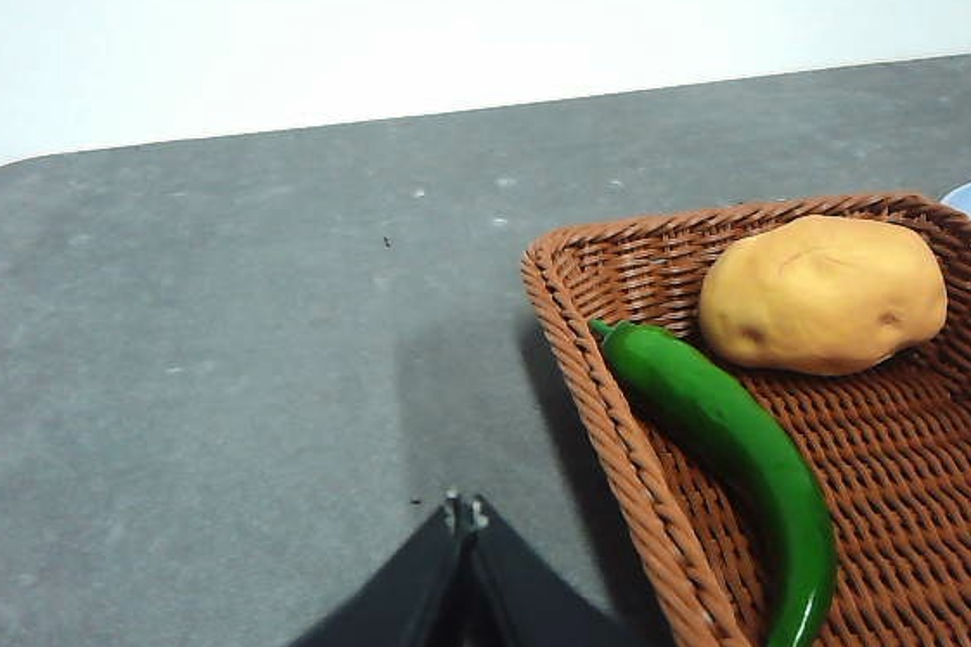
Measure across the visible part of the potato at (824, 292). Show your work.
Physical size ≈ 6.4 cm
Edge pixels: (817, 372), (831, 217)
Size in the image = √((831 − 817)² + (372 − 217)²) = 156 px
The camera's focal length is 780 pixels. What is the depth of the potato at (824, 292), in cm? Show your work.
Distance from the camera = focal length × physical size / size in the image = 780 × 6.4 / 156 = 32.0 cm
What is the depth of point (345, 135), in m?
0.71
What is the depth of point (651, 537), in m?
0.20
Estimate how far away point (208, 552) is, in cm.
29.3
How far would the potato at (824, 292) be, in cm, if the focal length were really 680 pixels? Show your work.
Distance from the camera = focal length × physical size / size in the image = 680 × 6.4 / 156 = 27.9 cm
